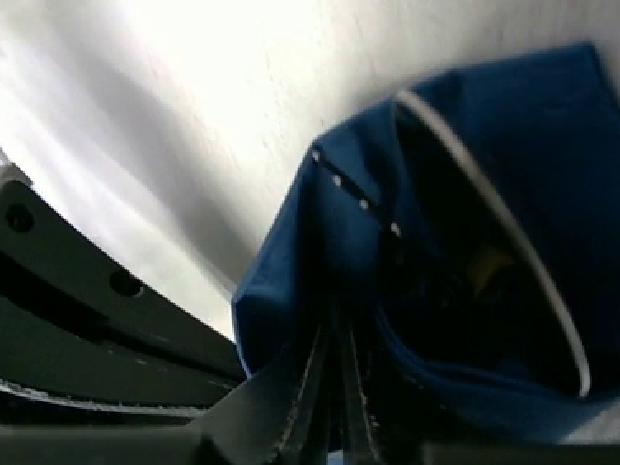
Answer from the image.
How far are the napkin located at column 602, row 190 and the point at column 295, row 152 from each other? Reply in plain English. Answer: The distance separating the napkin located at column 602, row 190 and the point at column 295, row 152 is roughly 7.4 cm.
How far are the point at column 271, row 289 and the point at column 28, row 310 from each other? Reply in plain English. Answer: The distance separating the point at column 271, row 289 and the point at column 28, row 310 is roughly 8.5 cm.
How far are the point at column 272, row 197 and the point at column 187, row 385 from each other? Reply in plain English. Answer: The distance separating the point at column 272, row 197 and the point at column 187, row 385 is roughly 5.7 cm.
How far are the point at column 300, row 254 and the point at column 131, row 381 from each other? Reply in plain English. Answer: The distance separating the point at column 300, row 254 and the point at column 131, row 381 is roughly 7.3 cm.
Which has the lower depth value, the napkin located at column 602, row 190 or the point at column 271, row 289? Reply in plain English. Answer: Between the napkin located at column 602, row 190 and the point at column 271, row 289, the one closer to the camera is the napkin located at column 602, row 190.
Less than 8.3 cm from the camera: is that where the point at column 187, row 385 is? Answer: No.
